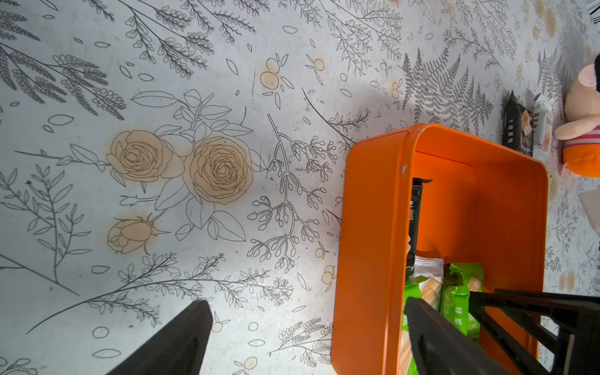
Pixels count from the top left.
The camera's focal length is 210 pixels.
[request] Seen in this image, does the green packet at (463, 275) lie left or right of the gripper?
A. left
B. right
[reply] B
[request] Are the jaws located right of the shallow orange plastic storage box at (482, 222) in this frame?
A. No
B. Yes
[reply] A
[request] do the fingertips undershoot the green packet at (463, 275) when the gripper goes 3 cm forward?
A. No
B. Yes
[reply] B
